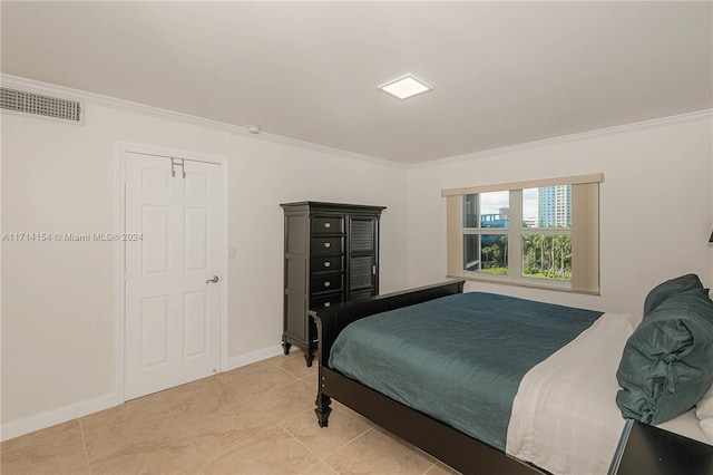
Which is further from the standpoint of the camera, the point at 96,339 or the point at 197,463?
the point at 96,339

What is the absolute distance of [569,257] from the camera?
3848 millimetres

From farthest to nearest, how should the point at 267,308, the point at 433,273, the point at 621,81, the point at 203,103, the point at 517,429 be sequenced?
the point at 433,273, the point at 267,308, the point at 203,103, the point at 621,81, the point at 517,429

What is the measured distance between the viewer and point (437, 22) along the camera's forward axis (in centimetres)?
175

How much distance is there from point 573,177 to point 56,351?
16.4 feet

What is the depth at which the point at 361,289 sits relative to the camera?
4172 mm

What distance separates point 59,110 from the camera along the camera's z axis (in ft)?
8.32

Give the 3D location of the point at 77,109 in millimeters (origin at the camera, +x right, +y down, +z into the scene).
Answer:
(-2173, -993, 2611)

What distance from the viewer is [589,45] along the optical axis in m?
1.94

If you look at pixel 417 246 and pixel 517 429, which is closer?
pixel 517 429

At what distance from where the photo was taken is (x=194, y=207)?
3.26 m

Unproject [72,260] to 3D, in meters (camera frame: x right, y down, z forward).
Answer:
(-2.23, 0.18, 2.63)

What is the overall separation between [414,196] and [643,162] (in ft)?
9.08

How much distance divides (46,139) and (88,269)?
102 centimetres

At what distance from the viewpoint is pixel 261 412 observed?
2674 millimetres

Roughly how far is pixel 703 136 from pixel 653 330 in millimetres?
2798

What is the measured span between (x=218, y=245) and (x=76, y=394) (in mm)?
1604

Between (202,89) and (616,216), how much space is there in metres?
4.04

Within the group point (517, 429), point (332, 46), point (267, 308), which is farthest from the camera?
point (267, 308)

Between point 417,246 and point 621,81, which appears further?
point 417,246

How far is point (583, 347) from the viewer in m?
1.97

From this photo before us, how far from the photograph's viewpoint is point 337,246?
3879mm

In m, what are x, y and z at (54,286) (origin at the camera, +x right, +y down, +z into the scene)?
(-2.30, 0.37, 2.55)
